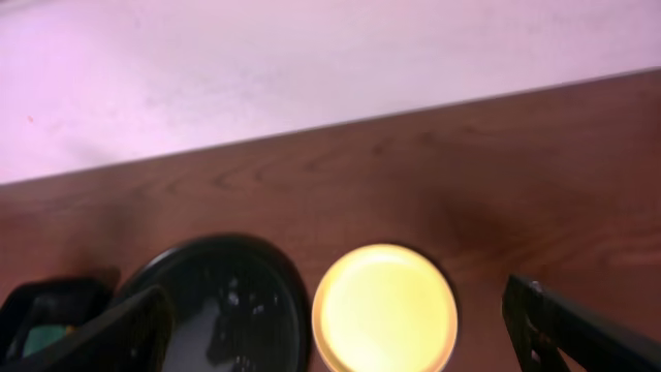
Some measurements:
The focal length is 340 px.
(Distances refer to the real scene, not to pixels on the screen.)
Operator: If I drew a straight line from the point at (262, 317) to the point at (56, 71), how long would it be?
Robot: 56.2 centimetres.
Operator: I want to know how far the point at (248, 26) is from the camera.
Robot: 53.3 centimetres.
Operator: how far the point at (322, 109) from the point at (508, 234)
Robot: 39.5 centimetres.
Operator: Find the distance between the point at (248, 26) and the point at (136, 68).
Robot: 22.2 centimetres.
